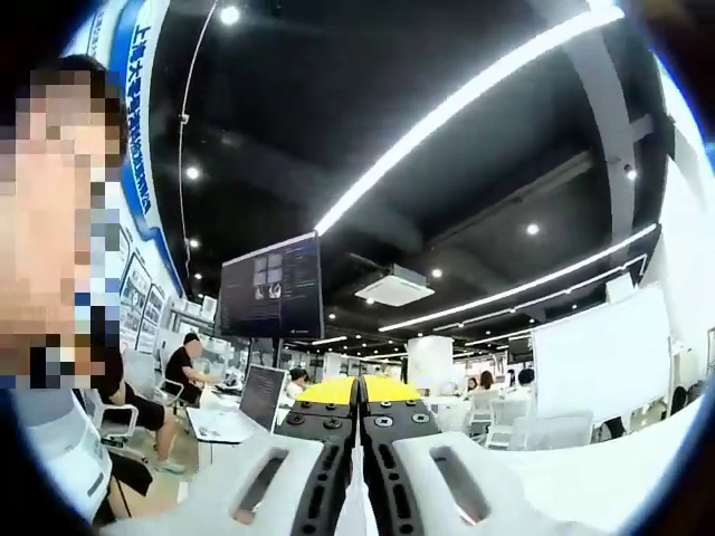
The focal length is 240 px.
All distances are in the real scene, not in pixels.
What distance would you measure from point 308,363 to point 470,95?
4955 mm

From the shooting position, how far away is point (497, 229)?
2743mm

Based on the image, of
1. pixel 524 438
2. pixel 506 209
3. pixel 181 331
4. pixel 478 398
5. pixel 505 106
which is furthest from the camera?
pixel 181 331

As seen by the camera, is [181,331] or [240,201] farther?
[181,331]

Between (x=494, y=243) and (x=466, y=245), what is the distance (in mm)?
441

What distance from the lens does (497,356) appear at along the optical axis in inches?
164.29

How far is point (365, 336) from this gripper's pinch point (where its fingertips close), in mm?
4766

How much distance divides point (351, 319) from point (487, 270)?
2927 millimetres

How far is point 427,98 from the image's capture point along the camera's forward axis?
1567mm

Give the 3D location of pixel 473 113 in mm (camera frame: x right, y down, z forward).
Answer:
(1041, -1432, 1585)

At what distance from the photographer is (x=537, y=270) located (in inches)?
133.78

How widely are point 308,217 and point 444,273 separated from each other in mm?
2338

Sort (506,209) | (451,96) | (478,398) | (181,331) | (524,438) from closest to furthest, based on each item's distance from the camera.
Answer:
(524,438), (451,96), (506,209), (478,398), (181,331)

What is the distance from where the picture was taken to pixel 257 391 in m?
0.755

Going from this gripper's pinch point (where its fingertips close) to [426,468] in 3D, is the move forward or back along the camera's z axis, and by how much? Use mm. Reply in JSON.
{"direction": "back", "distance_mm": 82}

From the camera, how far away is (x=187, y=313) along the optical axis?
377.8 centimetres

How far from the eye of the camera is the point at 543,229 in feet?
8.350

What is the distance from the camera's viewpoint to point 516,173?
204.1 cm

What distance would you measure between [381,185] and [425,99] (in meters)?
1.096

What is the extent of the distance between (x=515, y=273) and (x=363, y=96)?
3687 mm

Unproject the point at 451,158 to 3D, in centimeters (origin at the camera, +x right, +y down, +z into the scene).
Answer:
(96.0, -116.2, 207.3)

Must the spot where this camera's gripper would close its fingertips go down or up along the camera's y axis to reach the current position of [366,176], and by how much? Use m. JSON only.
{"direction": "up", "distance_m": 0.807}

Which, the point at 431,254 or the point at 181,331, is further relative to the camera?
the point at 181,331

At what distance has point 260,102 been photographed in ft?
5.236

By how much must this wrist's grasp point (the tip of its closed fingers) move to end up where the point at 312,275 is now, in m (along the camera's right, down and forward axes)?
(-0.159, -0.043, 0.626)

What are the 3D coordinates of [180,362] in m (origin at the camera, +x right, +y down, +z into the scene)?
(-2.111, 1.083, 2.052)

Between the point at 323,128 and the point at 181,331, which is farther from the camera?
the point at 181,331
